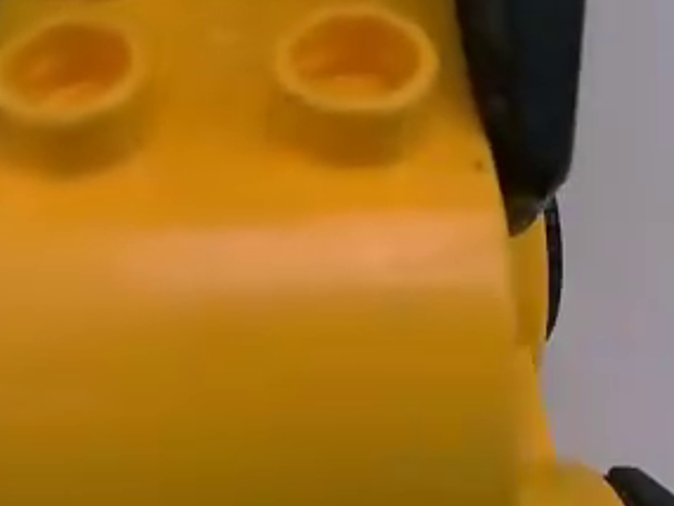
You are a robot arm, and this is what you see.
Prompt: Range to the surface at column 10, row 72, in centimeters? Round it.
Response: 5 centimeters.

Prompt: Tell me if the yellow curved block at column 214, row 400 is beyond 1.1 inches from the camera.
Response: Yes.

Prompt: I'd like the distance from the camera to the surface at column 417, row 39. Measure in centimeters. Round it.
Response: 6 centimeters.

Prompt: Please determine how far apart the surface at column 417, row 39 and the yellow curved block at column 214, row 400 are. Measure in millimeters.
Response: 25 millimeters.

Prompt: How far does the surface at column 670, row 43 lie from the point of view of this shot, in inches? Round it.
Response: 6 inches.

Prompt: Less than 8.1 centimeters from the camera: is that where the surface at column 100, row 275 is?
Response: Yes.

